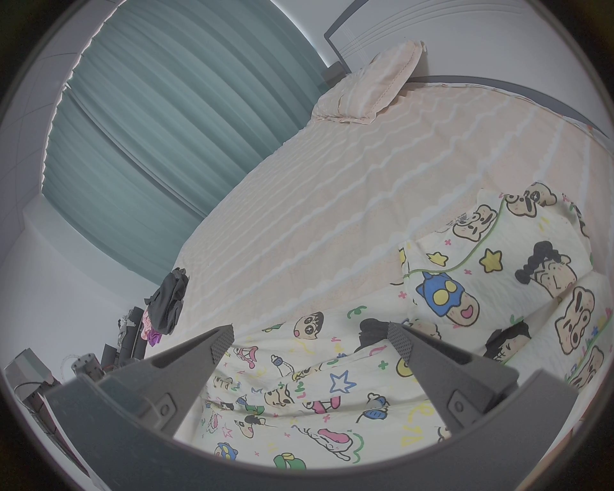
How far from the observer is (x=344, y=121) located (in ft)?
1.732

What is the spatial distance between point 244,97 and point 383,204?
1.430m

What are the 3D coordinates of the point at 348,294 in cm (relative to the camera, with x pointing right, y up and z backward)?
(5.0, -5.8, -19.0)

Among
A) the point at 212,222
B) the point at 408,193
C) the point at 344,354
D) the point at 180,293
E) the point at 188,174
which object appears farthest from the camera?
the point at 188,174

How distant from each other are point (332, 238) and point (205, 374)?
0.228 meters

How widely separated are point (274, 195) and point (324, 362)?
0.471 meters

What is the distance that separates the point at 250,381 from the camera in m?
0.176

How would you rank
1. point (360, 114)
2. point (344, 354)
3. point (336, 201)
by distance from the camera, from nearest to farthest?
point (344, 354) → point (336, 201) → point (360, 114)

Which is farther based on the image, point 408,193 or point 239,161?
point 239,161

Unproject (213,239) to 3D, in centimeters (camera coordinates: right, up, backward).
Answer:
(-43.1, 2.9, -70.2)

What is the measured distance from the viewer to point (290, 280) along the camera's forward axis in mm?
261

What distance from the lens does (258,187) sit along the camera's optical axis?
0.713 metres

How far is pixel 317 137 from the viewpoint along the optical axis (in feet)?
2.021

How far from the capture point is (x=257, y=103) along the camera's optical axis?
39.84 inches

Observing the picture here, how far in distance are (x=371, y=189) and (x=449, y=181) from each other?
12.2 cm

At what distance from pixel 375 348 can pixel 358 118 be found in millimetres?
633

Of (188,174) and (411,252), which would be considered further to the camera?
(188,174)

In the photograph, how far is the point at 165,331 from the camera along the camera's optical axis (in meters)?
0.456

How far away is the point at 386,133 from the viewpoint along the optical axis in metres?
0.324

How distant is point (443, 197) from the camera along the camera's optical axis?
171mm

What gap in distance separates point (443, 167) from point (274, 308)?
338mm

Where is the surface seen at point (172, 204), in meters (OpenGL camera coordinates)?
(-1.326, 0.415, -1.336)
